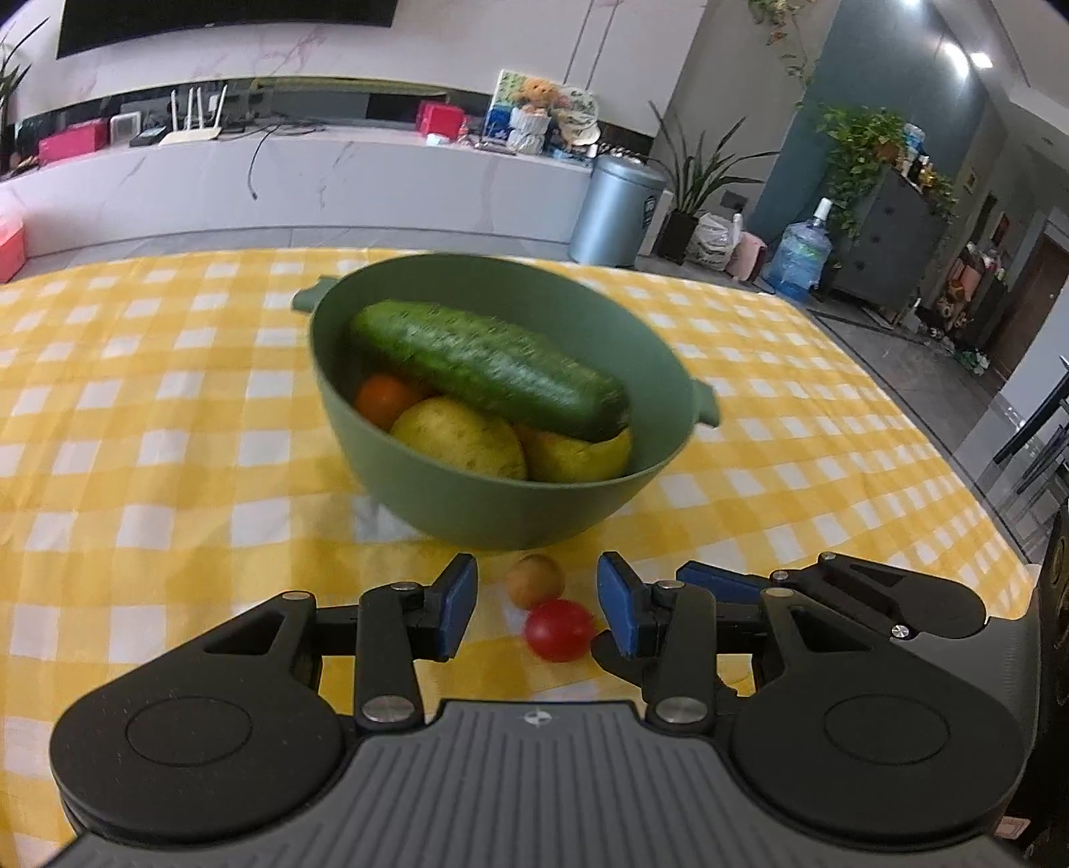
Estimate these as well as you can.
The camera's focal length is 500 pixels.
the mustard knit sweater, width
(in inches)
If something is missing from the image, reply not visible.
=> not visible
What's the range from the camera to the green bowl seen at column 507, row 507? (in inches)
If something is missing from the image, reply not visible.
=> 7.1 in.
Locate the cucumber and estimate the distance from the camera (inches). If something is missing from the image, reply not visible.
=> column 487, row 368, 7.6 in
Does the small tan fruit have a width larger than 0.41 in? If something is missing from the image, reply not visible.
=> Yes.
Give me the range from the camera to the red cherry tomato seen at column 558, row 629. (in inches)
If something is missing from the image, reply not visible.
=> 7.7 in.
